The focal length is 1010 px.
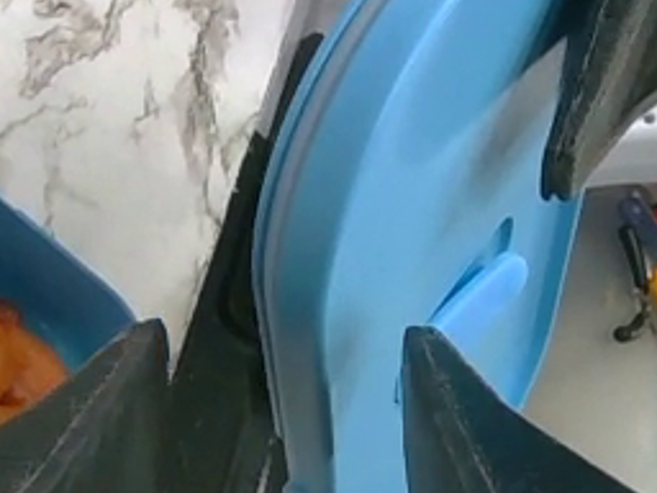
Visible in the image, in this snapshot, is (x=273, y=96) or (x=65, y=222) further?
(x=273, y=96)

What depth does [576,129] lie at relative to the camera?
6.32 inches

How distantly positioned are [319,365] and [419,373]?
0.016 metres

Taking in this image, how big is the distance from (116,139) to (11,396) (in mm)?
147

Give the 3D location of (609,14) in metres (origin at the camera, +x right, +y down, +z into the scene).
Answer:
(0.045, -0.037, 0.161)

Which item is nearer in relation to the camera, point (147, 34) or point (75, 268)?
point (75, 268)

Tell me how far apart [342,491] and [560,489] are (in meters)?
0.089

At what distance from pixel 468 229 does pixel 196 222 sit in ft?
1.001

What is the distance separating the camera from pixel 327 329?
0.434 ft

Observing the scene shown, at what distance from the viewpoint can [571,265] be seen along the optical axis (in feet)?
2.486

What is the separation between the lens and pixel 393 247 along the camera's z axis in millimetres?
146

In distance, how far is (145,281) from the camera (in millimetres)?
439

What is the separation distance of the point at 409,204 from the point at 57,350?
262mm

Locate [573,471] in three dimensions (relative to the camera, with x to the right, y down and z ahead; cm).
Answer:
(2.2, 2.0, 9.1)

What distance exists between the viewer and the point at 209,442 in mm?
442

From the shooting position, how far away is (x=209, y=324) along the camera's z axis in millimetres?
461

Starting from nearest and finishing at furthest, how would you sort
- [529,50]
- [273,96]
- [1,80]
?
[529,50] → [1,80] → [273,96]

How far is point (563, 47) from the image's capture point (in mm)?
176

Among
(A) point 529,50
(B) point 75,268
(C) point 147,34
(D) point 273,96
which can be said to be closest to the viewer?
(A) point 529,50

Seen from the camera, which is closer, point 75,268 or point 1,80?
point 75,268

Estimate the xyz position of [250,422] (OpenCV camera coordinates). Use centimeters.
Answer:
(-3.6, 8.0, 46.4)

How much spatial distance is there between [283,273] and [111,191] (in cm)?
32.5

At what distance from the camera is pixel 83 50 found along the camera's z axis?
1.460ft
